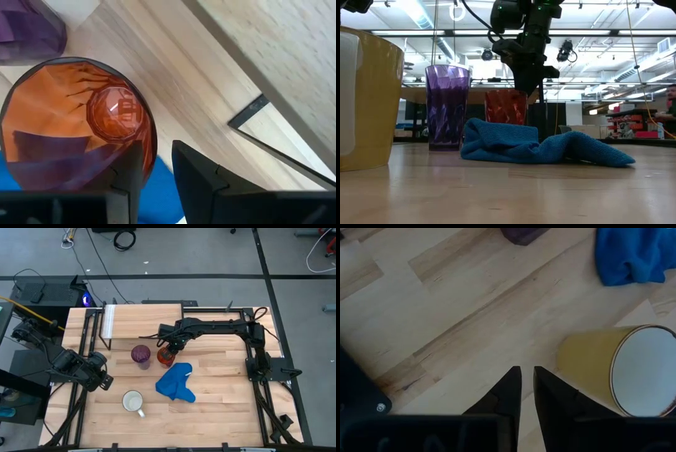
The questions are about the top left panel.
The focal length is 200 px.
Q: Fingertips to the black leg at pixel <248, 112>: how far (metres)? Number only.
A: 0.13
